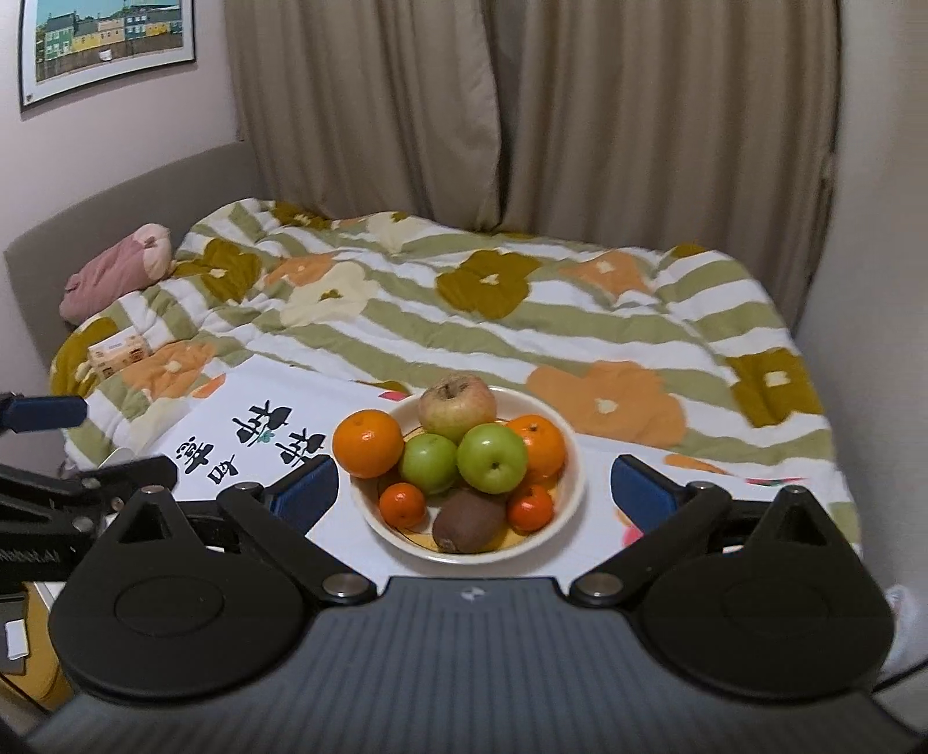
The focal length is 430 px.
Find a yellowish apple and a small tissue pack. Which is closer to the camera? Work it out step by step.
Yellowish apple: at (457, 408), depth ≈ 36.9 cm
Small tissue pack: at (119, 351), depth ≈ 77.4 cm
Depths: 36.9 < 77.4
Closer: yellowish apple
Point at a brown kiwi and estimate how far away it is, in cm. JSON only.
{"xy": [468, 521], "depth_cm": 30.1}
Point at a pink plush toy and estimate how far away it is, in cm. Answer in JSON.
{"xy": [116, 273], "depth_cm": 89.2}
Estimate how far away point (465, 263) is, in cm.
113.7
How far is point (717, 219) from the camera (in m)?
1.139
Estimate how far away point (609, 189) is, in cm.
122.7
